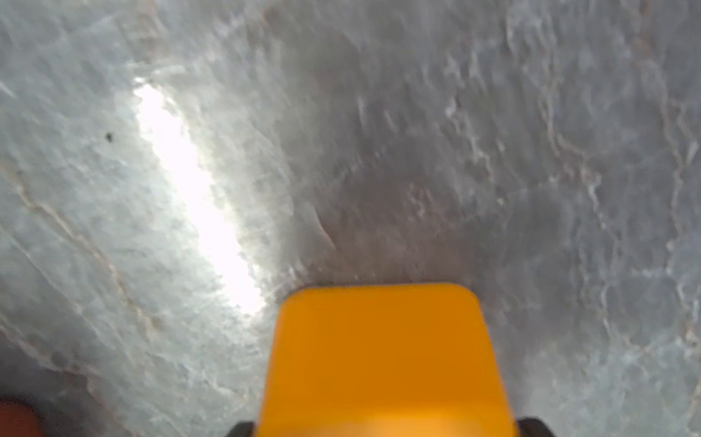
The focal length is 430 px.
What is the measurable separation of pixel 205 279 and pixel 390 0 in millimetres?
69

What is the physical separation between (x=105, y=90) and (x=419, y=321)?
0.074 metres

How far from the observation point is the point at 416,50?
7.5 cm

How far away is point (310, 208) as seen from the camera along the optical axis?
0.092 metres

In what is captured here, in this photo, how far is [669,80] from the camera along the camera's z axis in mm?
76

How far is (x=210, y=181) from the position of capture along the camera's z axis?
0.089 metres

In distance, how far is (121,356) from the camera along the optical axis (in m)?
0.115

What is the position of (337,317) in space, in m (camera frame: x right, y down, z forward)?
(-0.002, 0.020, 0.094)

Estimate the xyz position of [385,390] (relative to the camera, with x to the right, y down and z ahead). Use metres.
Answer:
(0.007, 0.030, 0.080)

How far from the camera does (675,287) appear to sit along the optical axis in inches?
4.00

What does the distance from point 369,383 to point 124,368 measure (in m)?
0.072

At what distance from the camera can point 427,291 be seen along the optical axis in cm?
9.8

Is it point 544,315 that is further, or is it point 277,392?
point 544,315

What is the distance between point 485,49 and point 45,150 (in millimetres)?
85

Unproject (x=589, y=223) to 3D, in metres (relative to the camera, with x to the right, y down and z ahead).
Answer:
(0.054, 0.001, 0.093)

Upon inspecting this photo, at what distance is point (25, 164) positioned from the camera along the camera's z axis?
8.7 centimetres

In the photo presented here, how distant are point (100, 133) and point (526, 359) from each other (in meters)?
0.112

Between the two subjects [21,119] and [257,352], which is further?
[257,352]

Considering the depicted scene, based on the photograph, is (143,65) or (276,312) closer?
(143,65)

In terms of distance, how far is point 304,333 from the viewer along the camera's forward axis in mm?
92

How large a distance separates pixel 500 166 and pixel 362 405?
0.051 metres
